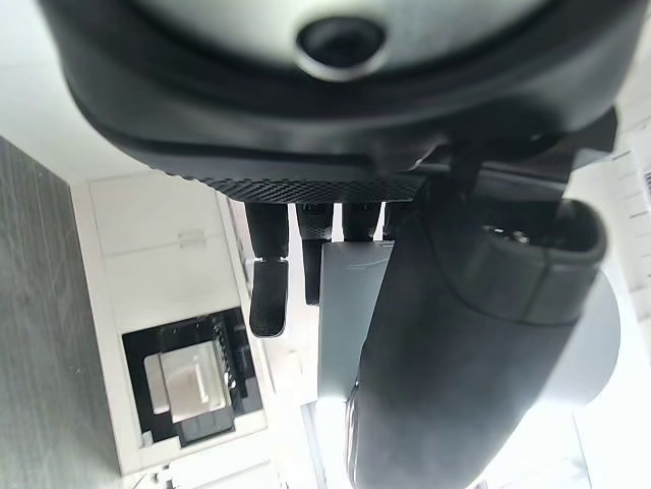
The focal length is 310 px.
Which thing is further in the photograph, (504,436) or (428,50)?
(504,436)

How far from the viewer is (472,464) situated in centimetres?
7.6

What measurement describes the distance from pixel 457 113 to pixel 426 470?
0.08 m

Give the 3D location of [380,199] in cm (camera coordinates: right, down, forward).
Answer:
(1.3, -1.8, 9.9)

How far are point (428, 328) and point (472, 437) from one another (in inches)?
1.20

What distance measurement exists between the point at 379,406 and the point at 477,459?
0.086ft

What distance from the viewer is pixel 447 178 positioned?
0.06 metres

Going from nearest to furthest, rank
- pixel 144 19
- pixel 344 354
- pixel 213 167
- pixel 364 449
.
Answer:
pixel 144 19
pixel 213 167
pixel 364 449
pixel 344 354

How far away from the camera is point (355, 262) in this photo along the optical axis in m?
0.13

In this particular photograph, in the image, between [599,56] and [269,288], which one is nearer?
[599,56]

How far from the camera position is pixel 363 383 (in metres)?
0.09

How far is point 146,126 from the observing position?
51 mm

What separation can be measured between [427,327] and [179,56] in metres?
0.07

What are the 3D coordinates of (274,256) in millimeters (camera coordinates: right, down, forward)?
(-33, 0, 152)

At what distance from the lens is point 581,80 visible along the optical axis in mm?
45

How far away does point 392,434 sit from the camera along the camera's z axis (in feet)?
0.26

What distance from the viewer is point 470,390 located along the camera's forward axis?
68mm

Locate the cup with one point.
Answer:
(351, 317)
